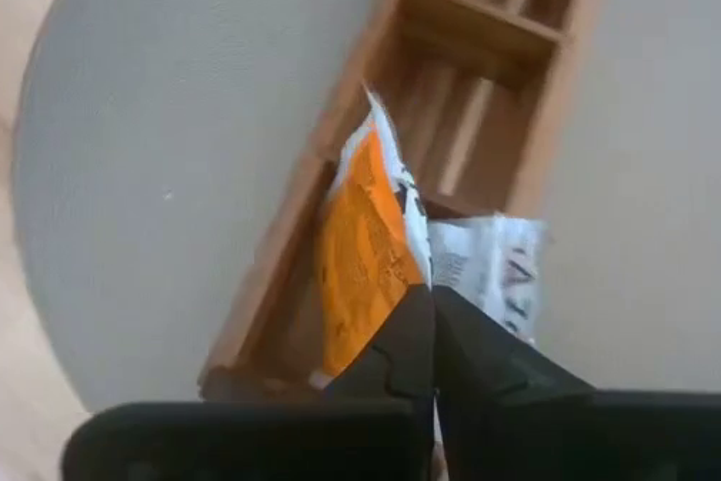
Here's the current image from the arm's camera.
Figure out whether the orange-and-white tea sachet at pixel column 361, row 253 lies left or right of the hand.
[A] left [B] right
A
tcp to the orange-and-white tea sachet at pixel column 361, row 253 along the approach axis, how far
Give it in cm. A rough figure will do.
3 centimetres
